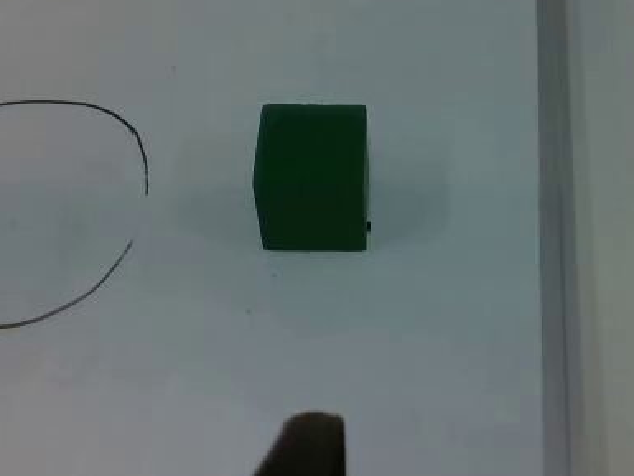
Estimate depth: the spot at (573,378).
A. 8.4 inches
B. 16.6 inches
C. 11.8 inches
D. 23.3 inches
B. 16.6 inches
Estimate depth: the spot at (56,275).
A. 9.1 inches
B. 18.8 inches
B. 18.8 inches
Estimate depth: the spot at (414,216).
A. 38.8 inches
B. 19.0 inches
B. 19.0 inches
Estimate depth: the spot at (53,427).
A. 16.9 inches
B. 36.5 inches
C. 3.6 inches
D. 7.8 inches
A. 16.9 inches
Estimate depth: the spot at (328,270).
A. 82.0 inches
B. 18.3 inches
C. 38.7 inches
B. 18.3 inches
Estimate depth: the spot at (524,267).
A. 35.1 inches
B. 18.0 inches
B. 18.0 inches
